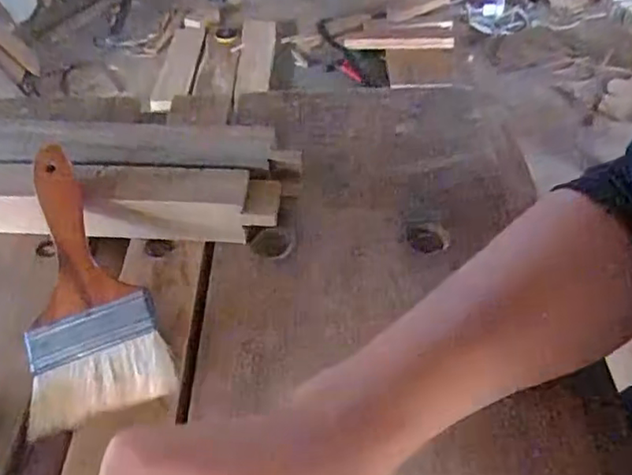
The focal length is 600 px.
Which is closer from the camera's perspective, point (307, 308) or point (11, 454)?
point (11, 454)

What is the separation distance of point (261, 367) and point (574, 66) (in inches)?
88.89

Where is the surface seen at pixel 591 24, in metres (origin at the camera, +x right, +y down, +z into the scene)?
(1.112, -0.871, 2.577)

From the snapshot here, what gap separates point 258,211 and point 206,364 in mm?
108

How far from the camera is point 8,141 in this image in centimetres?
42.1

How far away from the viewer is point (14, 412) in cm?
30.4

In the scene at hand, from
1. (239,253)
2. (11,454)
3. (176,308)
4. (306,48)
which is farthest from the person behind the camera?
(306,48)

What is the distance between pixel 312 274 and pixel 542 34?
237.0 centimetres

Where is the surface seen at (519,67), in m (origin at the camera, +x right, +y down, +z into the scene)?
(0.716, -0.606, 2.224)

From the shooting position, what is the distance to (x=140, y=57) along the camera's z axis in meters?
2.511

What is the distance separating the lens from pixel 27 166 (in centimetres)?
40.3

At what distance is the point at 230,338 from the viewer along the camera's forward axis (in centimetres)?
34.3

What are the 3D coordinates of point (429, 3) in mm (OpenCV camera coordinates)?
(474, -1003, 2642)

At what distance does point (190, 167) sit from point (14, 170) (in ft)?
0.415

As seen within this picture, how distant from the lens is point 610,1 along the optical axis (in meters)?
1.130

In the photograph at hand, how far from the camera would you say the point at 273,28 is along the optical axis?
234.9 cm

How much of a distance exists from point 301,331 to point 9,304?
184 millimetres

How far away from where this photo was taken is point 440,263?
396 mm

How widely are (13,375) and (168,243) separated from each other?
0.423ft

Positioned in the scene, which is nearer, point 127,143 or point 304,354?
point 304,354

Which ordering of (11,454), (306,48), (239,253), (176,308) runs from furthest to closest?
(306,48)
(239,253)
(176,308)
(11,454)

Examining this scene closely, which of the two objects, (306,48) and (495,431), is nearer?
(495,431)

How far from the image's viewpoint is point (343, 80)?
235.9 centimetres
